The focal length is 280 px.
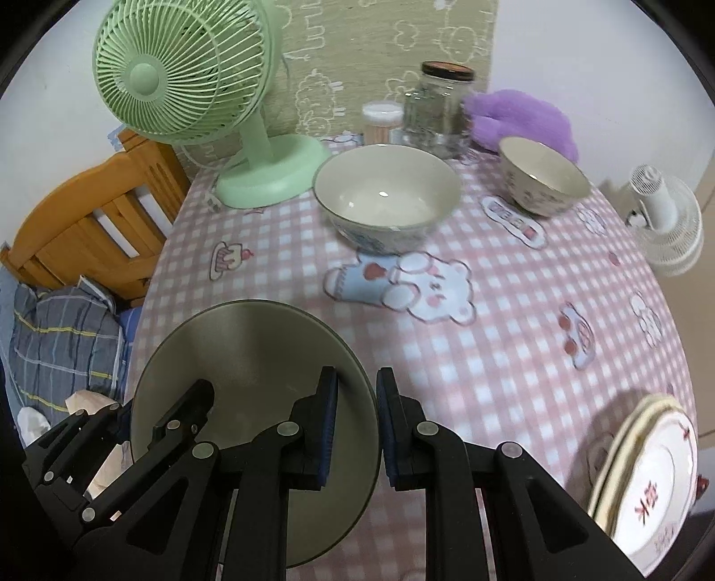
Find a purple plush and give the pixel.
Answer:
[523, 119]

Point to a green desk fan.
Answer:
[192, 90]

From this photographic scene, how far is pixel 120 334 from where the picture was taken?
21.41 inches

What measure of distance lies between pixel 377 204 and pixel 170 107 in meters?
0.23

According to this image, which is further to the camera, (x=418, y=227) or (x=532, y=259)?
(x=532, y=259)

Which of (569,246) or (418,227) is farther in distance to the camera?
(569,246)

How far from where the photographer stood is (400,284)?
24.4cm

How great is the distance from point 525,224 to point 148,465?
38.5cm

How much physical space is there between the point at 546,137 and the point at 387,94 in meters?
0.26

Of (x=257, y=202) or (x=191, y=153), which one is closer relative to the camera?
(x=257, y=202)

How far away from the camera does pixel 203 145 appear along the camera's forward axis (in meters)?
0.37

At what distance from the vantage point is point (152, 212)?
0.46m

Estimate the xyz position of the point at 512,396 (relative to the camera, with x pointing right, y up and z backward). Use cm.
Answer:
(12.6, -7.2, -18.6)

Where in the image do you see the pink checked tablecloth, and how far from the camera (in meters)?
(492, 349), 0.207 meters

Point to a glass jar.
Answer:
[440,105]

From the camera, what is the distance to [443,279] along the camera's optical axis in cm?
24.3

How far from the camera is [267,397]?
15.0cm

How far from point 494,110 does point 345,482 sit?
0.49 metres

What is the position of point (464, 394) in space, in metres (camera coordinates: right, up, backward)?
(0.083, -0.067, -0.192)

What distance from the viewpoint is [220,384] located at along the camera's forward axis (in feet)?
0.46

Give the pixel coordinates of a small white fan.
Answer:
(666,215)

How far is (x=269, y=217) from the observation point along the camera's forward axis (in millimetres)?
300

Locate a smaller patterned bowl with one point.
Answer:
[543, 181]
